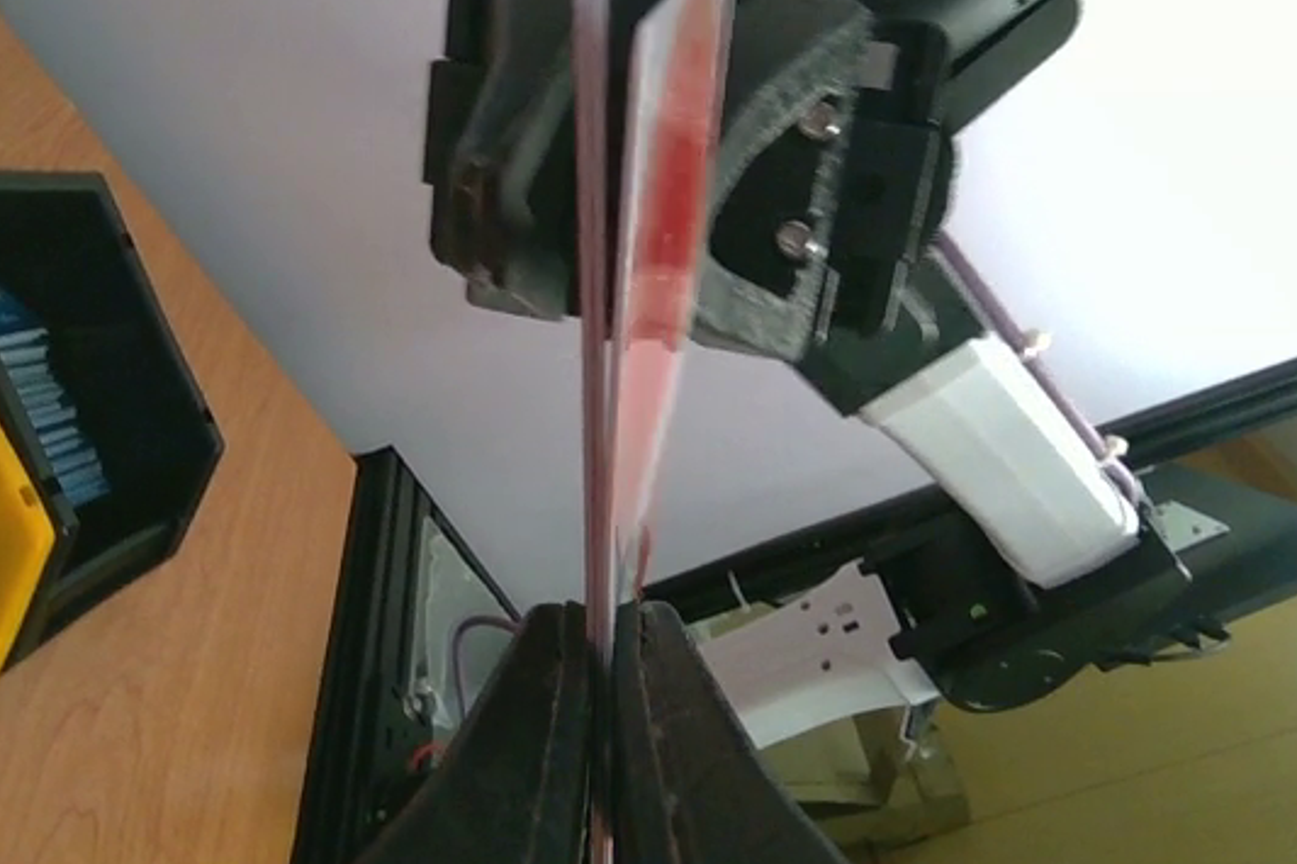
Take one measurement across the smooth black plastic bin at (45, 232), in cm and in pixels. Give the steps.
True size: about 17.9 cm
Edge pixels: (17, 175), (125, 584)
Size in the image = sqrt((125 - 17)^2 + (584 - 175)^2) = 423 px
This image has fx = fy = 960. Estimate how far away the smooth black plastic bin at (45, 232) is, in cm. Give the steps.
Distance from the camera = focal length * true size / size in the image = 960 * 17.9 / 423 = 40.6 cm
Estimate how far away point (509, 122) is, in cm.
12.5
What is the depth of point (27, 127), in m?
0.523
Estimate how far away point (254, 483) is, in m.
0.602
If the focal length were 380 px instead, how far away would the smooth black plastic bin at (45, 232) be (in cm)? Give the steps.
Distance from the camera = focal length * true size / size in the image = 380 * 17.9 / 423 = 16.1 cm
